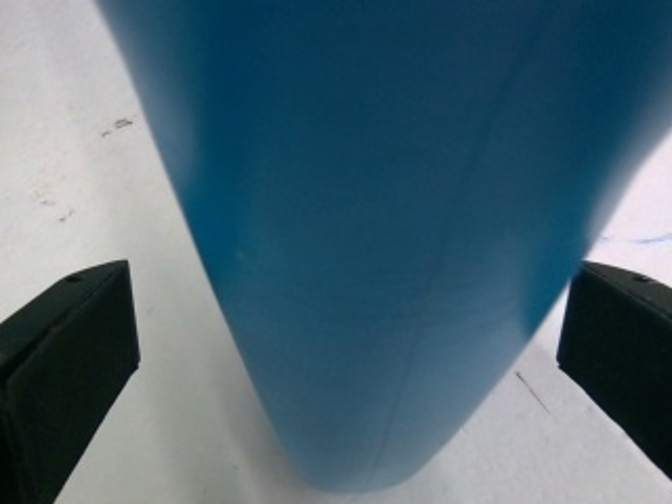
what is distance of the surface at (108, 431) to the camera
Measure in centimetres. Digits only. 14.4
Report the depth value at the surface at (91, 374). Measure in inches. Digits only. 3.0
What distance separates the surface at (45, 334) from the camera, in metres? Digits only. 0.065
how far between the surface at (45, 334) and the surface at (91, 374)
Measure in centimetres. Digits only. 1.4
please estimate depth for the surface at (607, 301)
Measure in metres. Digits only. 0.086
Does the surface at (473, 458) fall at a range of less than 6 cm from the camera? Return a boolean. False
